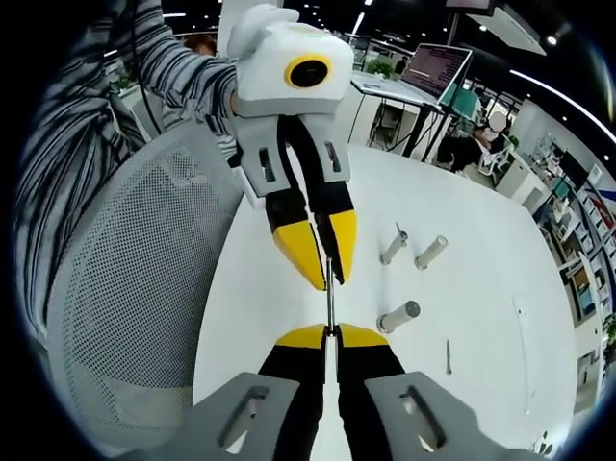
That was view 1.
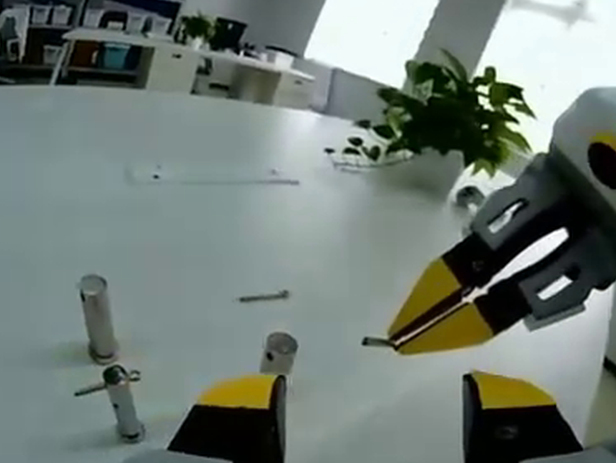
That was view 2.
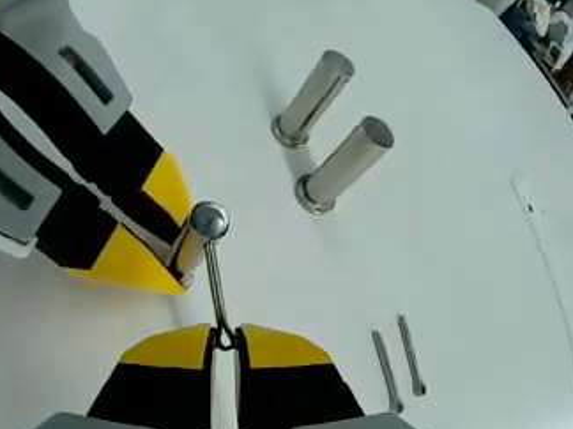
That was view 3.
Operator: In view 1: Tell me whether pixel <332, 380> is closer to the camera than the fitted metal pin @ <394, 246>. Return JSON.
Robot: {"value": true}
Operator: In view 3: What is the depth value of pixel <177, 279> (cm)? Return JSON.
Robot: {"value_cm": 14.6}
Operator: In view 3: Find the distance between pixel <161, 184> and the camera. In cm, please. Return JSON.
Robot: {"value_cm": 13.6}
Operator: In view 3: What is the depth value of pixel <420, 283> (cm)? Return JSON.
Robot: {"value_cm": 23.4}
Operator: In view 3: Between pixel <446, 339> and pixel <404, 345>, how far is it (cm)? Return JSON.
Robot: {"value_cm": 4.1}
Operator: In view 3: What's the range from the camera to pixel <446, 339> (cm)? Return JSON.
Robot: {"value_cm": 22.6}
